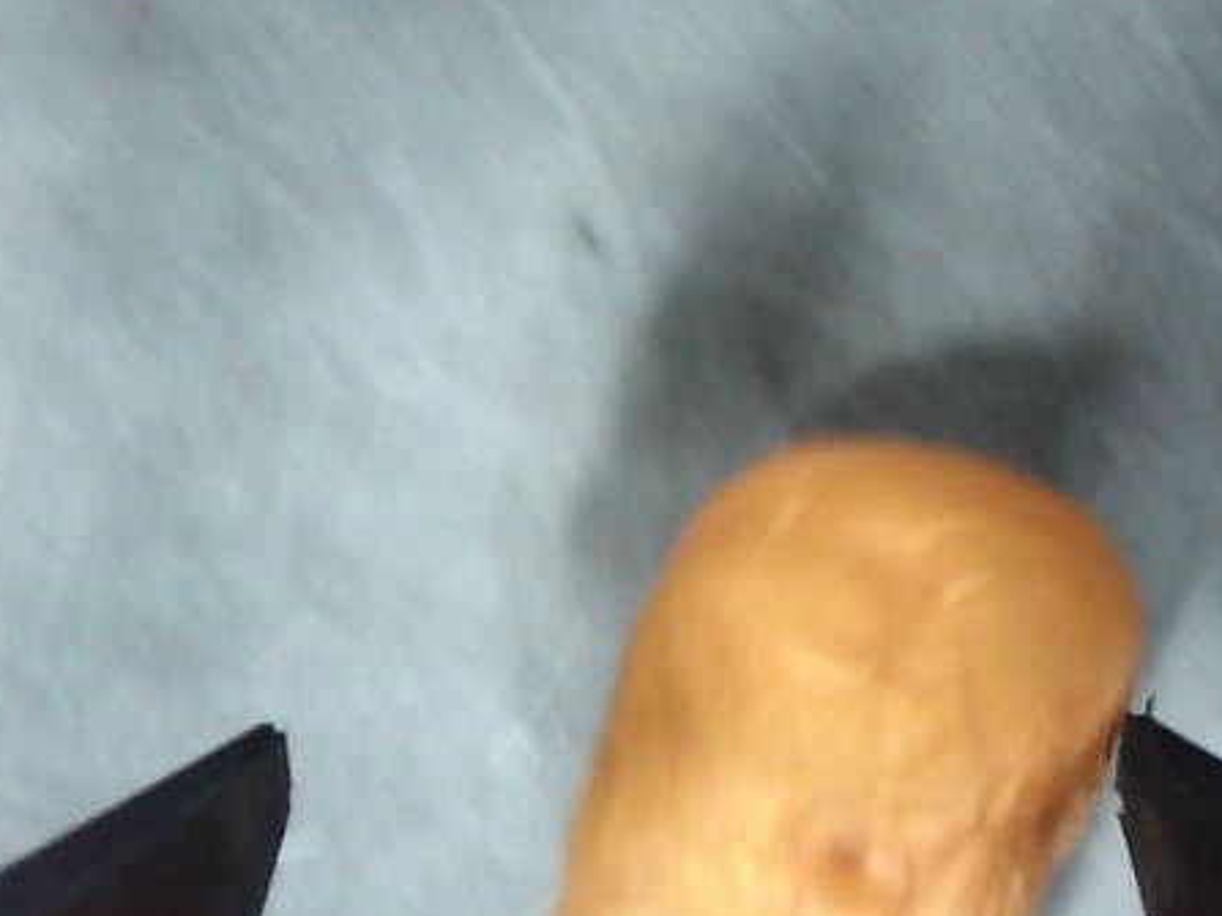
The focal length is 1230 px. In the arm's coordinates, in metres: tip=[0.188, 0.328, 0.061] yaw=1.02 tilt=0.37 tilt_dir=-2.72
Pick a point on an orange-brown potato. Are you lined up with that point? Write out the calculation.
Orange-brown potato: pixel (843, 777)
Going straight down, the gripper lands at: (712, 762)
Gap right in the picture ≈ 0.015 m
Gap up in the picture ≈ 0.004 m
Picture right, in the arm's axes = (cos(yaw), sin(yaw)) = (cos(1.02), sin(1.02)) = (0.523, 0.852)
Picture up, in the arm's axes = (-sin(yaw), cos(yaw)) = (-0.852, 0.523)
Move = gap right · picture right + gap up · picture up = 0.015 · (0.523, 0.852) + 0.004 · (-0.852, 0.523) = (0.004, 0.015) m
New position = tip + move = (0.188, 0.328) + (0.004, 0.015) = (0.192, 0.343) m
Length of the move = √(0.004² + 0.015²) = 0.016 m
Lined up (within 0.02 m)? 0.016 < 0.02, so yes
